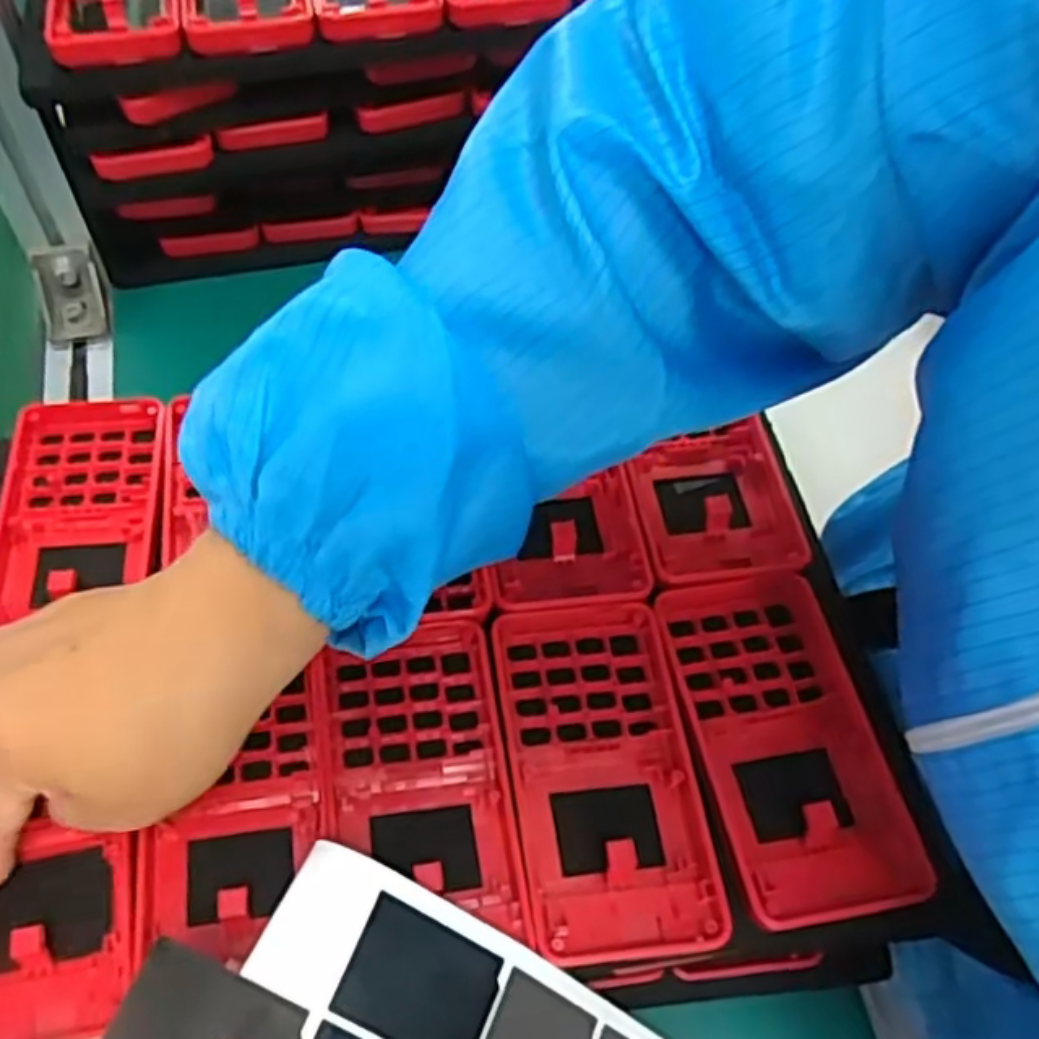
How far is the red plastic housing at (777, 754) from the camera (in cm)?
33.2
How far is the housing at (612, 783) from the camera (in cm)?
32.5
